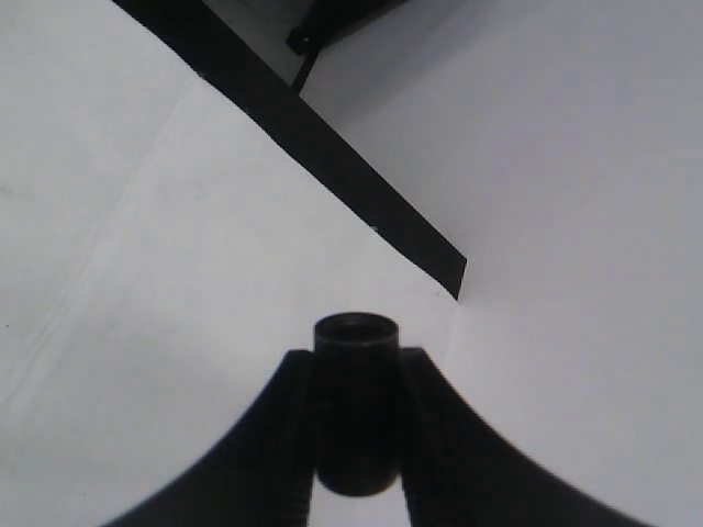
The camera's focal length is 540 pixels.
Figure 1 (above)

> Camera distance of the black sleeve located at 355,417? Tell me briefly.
Somewhere near 10.9 centimeters.
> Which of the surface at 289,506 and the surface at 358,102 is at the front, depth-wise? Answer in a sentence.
That would be the surface at 289,506.
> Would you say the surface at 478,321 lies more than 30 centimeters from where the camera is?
Yes.
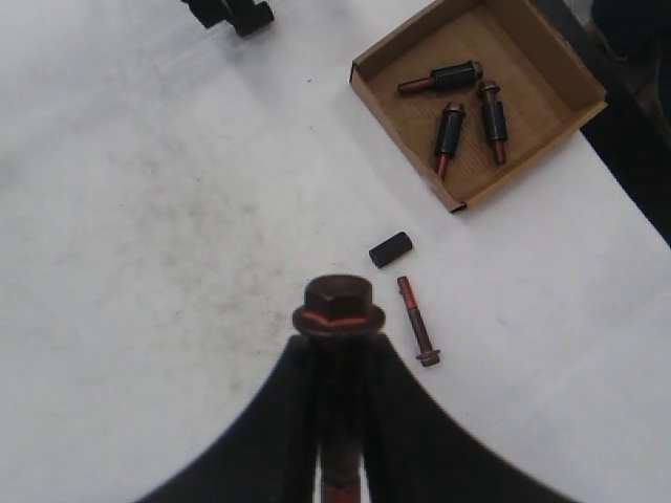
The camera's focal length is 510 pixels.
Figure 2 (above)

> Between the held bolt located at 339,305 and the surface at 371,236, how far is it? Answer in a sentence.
My estimate is 33.4 centimeters.
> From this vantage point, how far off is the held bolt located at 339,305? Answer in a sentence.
It's about 10.8 centimeters away.
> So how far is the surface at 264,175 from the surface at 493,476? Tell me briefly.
About 39.4 centimeters, straight-line.
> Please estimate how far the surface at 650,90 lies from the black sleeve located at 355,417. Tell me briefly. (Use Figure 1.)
64.4 centimeters
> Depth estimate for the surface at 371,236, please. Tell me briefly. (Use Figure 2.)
Maybe 44.0 centimeters.
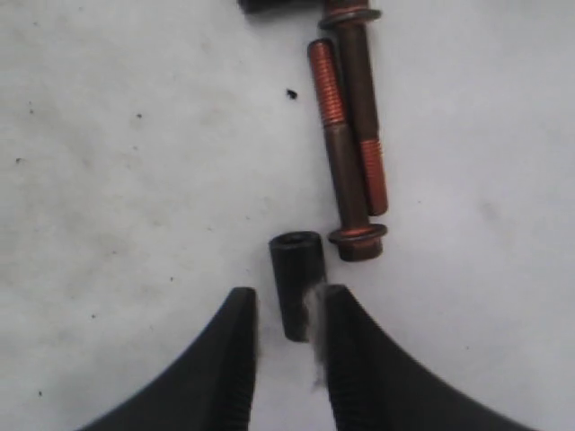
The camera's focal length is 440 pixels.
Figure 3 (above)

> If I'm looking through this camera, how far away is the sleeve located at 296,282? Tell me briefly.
Looks like 14.6 centimeters.
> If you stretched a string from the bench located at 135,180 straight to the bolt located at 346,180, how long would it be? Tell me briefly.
approx 7.0 centimeters
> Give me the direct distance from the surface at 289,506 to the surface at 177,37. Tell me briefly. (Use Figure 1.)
roughly 42.1 centimeters
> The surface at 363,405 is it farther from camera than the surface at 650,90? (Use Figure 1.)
No.
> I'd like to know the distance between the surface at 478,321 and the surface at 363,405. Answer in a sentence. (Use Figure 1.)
The distance is about 52.7 centimeters.
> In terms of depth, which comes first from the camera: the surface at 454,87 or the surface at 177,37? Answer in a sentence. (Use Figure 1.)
The surface at 177,37 is closer to the camera.
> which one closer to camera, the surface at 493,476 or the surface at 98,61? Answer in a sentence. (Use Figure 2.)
The surface at 493,476 is nearer the lens.
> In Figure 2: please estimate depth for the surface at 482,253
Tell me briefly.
Maybe 44.4 centimeters.
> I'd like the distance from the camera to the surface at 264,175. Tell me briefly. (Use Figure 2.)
Maybe 44.3 centimeters.
